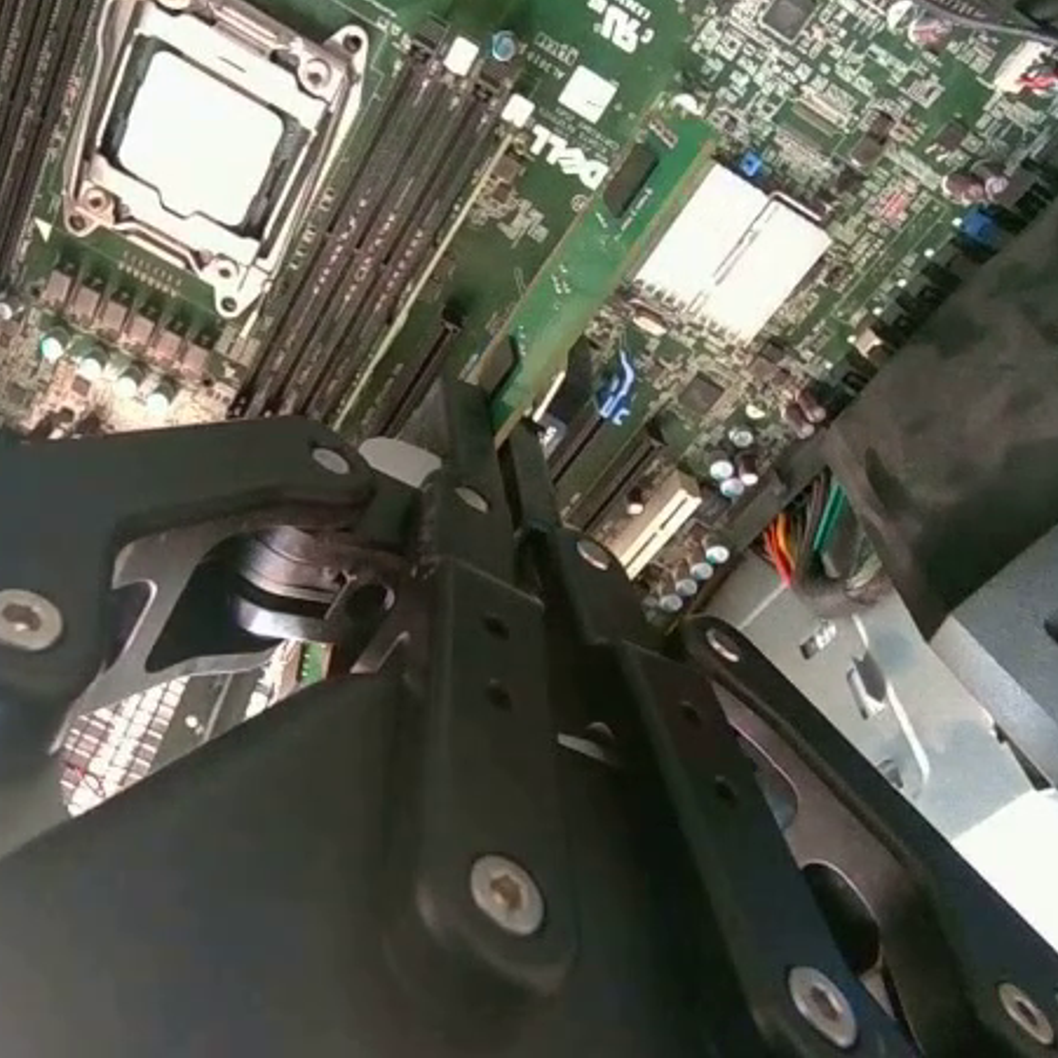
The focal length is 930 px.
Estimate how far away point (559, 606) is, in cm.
12.1
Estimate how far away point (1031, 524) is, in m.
0.21
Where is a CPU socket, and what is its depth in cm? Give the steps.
Pixel: (219, 113)
Edge pixels: (156, 254), (251, 9)
Span in pixels = sqrt((251 - 156)^2 + (254 - 9)^2) = 263 px
Actual span: about 8.2 cm
Distance from the camera = focal length * actual span / span in pixels = 930 * 8.2 / 263 = 29.0 cm
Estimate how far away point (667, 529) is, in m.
0.33
